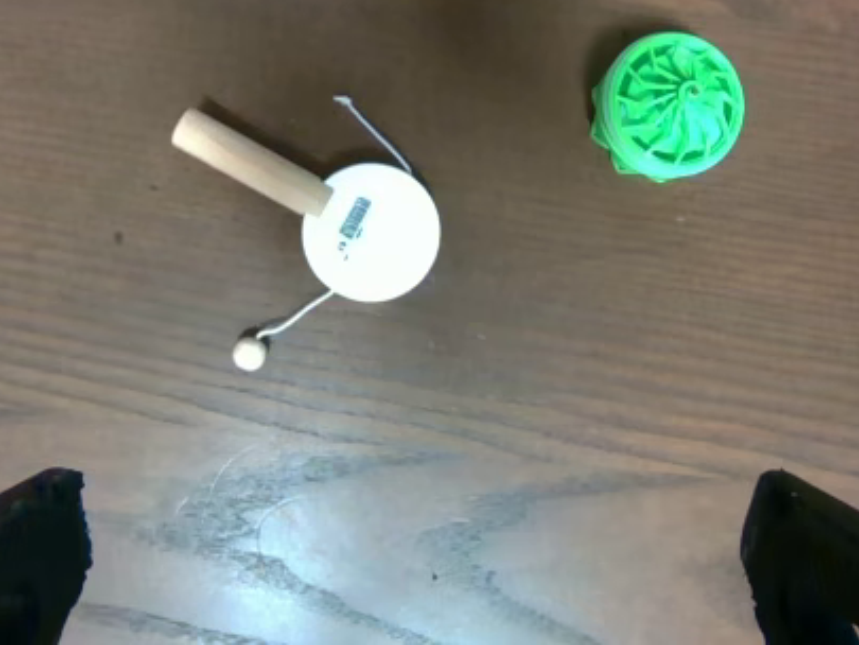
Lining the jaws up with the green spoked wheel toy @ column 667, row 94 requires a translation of 3.6 in right and 0.8 in up.
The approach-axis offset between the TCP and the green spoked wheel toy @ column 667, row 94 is 6.7 in.
